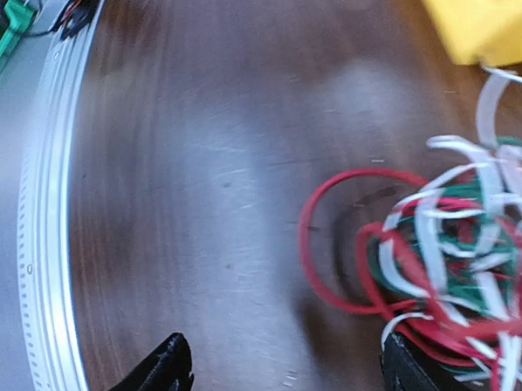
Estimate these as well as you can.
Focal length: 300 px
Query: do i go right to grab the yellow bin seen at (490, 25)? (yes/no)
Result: yes
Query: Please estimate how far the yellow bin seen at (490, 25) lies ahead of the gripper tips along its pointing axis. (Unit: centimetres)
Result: 3.6cm
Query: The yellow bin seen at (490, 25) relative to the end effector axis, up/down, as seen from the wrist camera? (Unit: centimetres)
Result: up: 11.3cm
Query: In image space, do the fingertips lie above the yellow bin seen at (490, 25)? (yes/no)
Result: no
